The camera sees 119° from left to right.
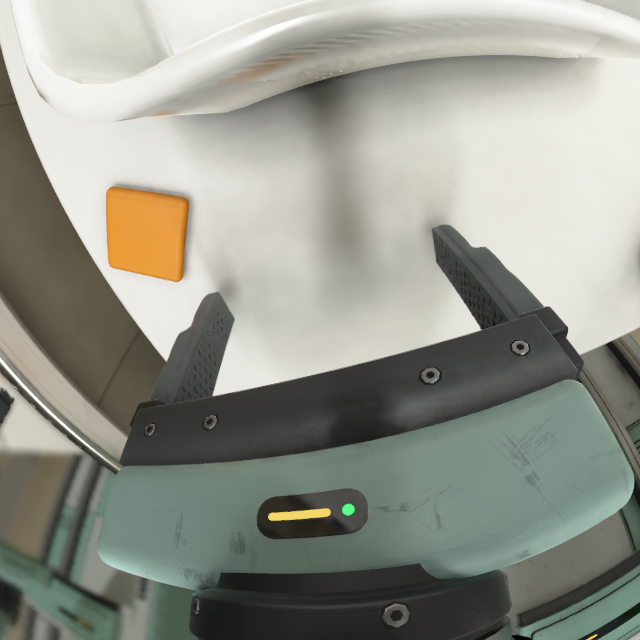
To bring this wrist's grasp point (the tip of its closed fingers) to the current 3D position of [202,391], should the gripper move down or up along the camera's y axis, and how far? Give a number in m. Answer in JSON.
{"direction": "down", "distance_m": 0.051}

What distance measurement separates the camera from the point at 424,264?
0.170m

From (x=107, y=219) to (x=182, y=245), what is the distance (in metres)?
0.049

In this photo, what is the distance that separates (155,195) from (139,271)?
48 mm

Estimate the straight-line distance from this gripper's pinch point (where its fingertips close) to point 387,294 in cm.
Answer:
5.0

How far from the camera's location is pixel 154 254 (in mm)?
153

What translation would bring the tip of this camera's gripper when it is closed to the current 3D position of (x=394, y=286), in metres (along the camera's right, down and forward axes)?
(0.041, 0.002, 0.028)

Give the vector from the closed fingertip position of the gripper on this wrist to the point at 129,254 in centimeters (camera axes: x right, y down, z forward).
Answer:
(-11.3, -1.5, 0.0)

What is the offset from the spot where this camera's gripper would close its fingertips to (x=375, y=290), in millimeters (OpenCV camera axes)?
(30, 5, 30)

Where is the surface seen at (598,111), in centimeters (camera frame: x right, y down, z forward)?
(17.0, -12.7, 10.0)

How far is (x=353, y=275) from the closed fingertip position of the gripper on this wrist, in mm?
28

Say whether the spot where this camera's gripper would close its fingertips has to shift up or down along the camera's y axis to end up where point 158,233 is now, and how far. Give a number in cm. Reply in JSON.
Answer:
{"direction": "up", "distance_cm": 2.4}

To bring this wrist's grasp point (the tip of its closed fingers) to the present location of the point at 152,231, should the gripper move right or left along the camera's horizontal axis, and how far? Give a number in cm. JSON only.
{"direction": "left", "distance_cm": 9.3}

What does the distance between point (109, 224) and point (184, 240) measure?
4.8 cm

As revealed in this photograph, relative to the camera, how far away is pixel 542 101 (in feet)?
0.346

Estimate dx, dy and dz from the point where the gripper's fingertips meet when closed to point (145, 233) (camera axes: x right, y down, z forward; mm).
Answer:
(-98, -25, -7)

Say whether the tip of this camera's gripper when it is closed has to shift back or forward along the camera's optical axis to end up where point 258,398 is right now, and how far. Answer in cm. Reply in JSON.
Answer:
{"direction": "back", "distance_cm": 8.3}

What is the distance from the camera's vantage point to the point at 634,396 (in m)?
0.358

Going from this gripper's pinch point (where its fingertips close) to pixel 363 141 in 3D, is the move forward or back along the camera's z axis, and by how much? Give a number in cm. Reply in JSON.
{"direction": "back", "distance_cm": 2.2}

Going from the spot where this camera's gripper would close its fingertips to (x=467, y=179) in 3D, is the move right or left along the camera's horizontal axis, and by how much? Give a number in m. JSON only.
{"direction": "right", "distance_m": 0.075}
